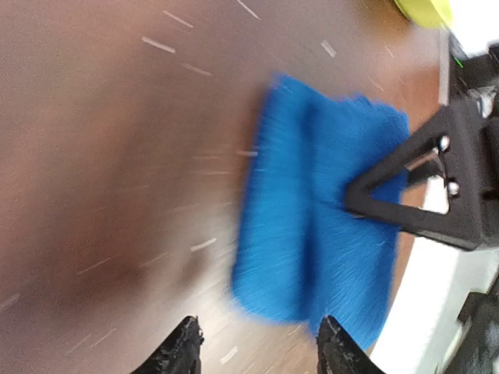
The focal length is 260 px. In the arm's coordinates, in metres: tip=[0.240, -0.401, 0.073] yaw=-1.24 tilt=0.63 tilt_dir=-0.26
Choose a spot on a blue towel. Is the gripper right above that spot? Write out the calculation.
Blue towel: pixel (313, 261)
Spot straight below the gripper: (221, 292)
Gap right in the picture ≈ 0.052 m
Gap up in the picture ≈ 0.019 m
Picture right, in the arm's axes = (cos(yaw), sin(yaw)) = (cos(-1.24), sin(-1.24)) = (0.325, -0.946)
Picture up, in the arm's axes = (-sin(yaw), cos(yaw)) = (0.946, 0.325)
Move = gap right × picture right + gap up × picture up = 0.052 × (0.325, -0.946) + 0.019 × (0.946, 0.325) = (0.035, -0.043) m
Goal = tip + move = (0.240, -0.401) + (0.035, -0.043) = (0.275, -0.444) m
Distance to move = √(0.035² + (-0.043)²) = 0.055 m
Lined up (within 0.02 m)? 0.055 ≥ 0.02, so no
